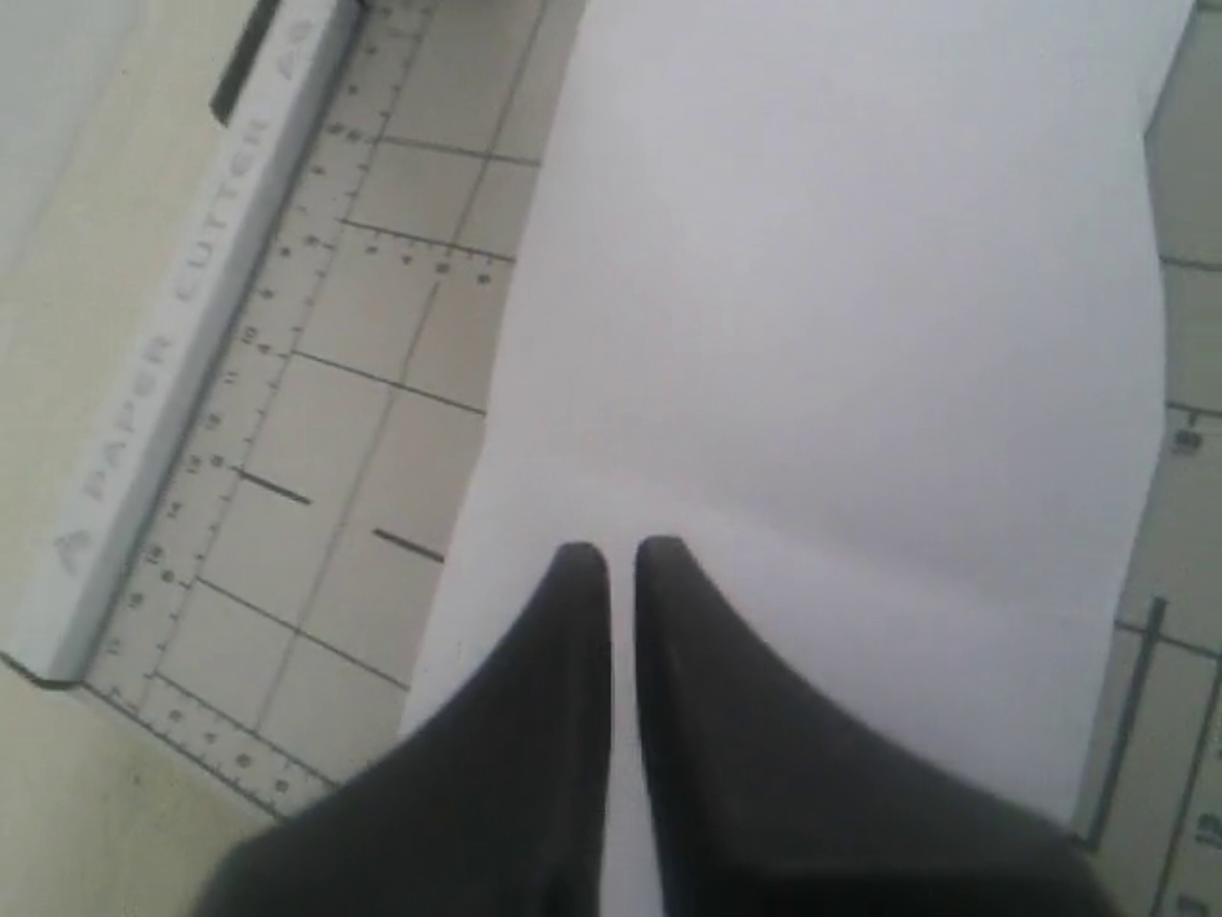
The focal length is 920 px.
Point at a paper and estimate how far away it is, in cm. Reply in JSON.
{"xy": [833, 329], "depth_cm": 15.3}
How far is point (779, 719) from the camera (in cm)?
7.8
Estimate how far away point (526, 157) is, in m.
0.190
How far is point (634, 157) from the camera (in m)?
0.179
